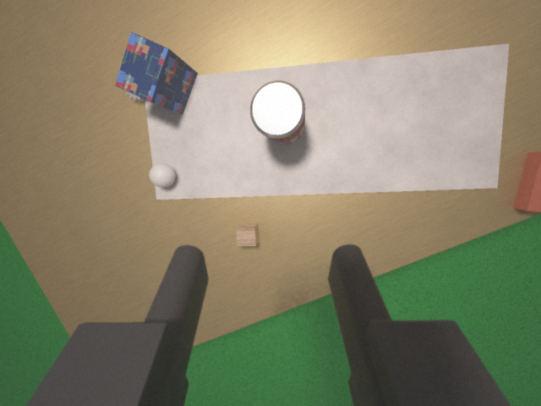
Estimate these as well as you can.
- In this picture, how far from the camera is the ball at x=162, y=175?
A. 80.4cm
B. 21.9cm
C. 41.9cm
- C
- The block at x=247, y=234 and the spot at pixel x=148, y=75: which of them is farther from the lens?
A. the block at x=247, y=234
B. the spot at pixel x=148, y=75
- A
- Depth difference? the spot at pixel x=292, y=341 vs. the spot at pixel x=274, y=29.
A. 23.0cm
B. 78.5cm
C. 42.5cm
- B
- Am I right that the can at x=279, y=112 is closer to the camera than the spot at pixel x=532, y=386, or not?
A. No
B. Yes
- B
- Along the viewing direction, how far away is the box at x=155, y=74?
A. 3.9cm
B. 34.0cm
C. 16.5cm
D. 8.0cm
- B
- Let me know the depth of the spot at pixel x=45, y=53.
A. 21.3cm
B. 96.8cm
C. 10.0cm
D. 45.4cm
- D
